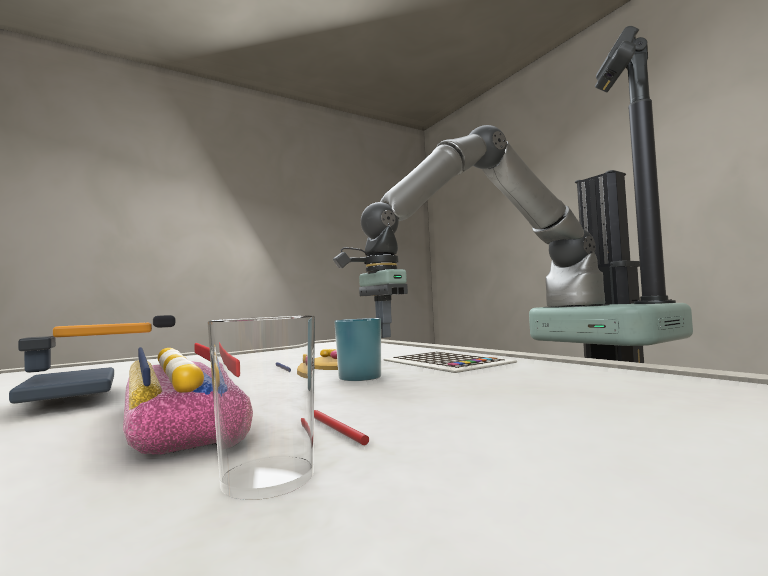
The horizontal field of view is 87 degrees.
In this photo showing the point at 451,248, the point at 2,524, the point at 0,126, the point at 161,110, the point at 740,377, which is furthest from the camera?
the point at 451,248

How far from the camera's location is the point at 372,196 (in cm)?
346.4

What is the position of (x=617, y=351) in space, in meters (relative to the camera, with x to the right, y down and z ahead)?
(0.653, 0.178, 1.130)

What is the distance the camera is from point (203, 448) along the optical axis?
16.11 inches

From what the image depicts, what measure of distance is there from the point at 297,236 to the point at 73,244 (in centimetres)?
136.9

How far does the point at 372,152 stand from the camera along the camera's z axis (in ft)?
11.452

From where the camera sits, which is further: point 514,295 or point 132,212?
point 514,295

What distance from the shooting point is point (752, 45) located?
180.5 cm

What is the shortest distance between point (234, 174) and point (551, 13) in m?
2.229

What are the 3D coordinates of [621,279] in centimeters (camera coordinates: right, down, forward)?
(66.3, -2.4, 112.8)

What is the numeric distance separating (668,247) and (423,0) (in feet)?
6.041

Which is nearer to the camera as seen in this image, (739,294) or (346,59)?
(739,294)

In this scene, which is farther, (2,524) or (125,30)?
(125,30)

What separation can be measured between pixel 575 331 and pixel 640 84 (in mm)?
661

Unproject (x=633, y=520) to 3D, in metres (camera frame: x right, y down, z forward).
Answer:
(0.151, 0.141, 0.245)

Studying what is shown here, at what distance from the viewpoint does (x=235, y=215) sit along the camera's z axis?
2849 millimetres

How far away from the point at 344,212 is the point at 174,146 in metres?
1.280

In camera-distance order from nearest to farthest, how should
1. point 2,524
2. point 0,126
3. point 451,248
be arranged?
point 2,524 → point 0,126 → point 451,248

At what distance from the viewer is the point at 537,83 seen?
2.752 m

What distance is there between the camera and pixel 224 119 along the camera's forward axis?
2.848 meters

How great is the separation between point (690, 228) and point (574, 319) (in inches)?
59.56

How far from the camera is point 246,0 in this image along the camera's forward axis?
2.114 meters

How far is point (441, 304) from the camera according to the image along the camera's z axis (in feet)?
11.932
